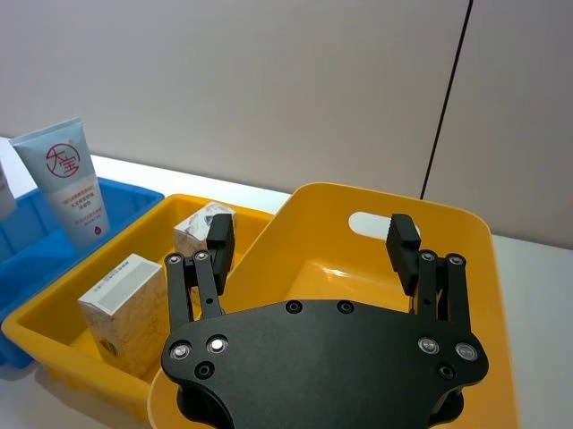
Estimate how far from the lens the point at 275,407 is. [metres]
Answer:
around 0.098 metres
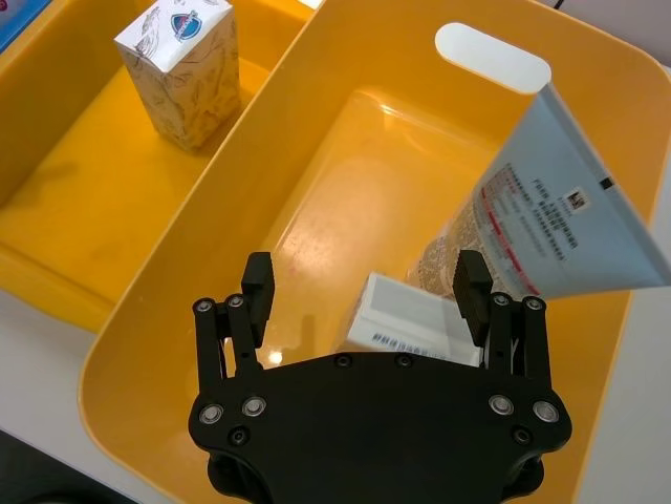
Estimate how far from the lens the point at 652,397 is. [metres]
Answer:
around 0.288 metres
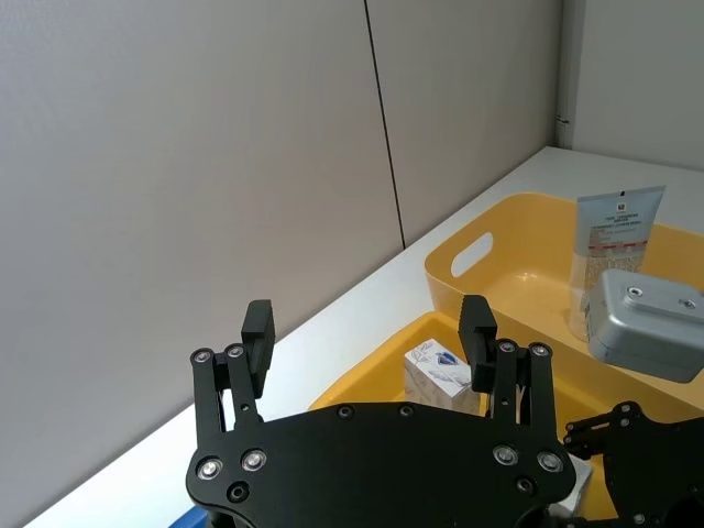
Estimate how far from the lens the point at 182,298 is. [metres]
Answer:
around 0.451 metres
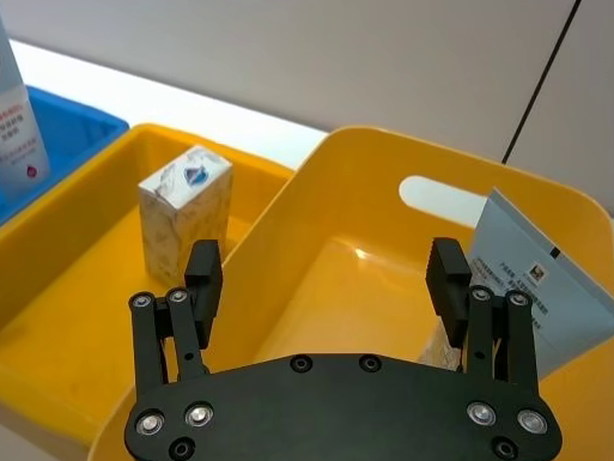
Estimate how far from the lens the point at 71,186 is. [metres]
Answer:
around 0.354 metres
